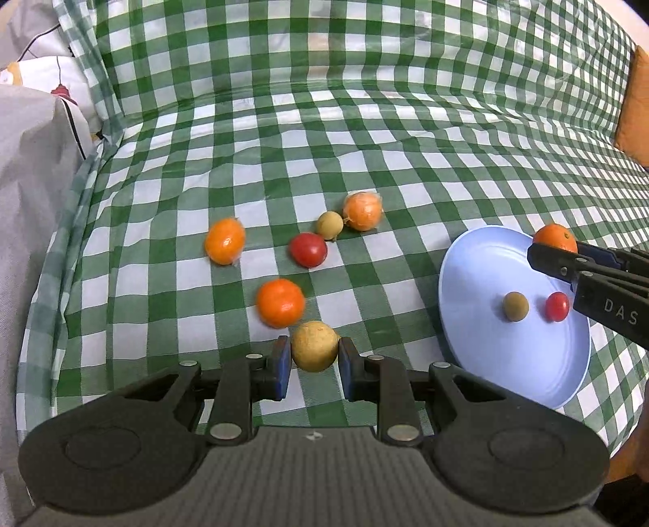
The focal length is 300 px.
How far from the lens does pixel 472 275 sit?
0.275m

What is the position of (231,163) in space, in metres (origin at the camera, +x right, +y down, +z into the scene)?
(-0.100, -0.126, 0.331)

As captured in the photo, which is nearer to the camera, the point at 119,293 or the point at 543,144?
the point at 119,293

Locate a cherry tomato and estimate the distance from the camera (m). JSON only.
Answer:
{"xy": [557, 307], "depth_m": 0.238}

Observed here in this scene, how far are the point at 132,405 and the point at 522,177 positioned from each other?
513 mm

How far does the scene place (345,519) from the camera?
3.6cm

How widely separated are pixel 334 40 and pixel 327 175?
0.869 ft

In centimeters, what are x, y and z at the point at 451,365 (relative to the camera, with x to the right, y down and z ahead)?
(4.5, 3.2, 9.1)

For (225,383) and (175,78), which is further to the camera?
(175,78)

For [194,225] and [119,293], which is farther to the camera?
[194,225]

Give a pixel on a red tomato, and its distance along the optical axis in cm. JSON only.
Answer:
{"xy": [308, 249], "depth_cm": 26.8}

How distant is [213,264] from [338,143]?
0.741 feet

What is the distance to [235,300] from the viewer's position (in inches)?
10.00

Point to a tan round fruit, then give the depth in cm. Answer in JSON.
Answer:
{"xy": [314, 350], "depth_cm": 14.1}

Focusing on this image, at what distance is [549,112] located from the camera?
1.653ft

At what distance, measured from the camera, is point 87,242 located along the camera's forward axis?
0.864 feet

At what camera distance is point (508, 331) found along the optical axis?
0.811 feet

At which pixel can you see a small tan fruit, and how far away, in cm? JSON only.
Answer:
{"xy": [330, 224], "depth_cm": 28.7}

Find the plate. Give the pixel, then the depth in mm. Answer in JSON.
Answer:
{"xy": [478, 344], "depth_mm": 240}

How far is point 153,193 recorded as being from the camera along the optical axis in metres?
0.302

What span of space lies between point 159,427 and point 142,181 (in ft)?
1.105

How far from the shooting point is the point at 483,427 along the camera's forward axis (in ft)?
0.181
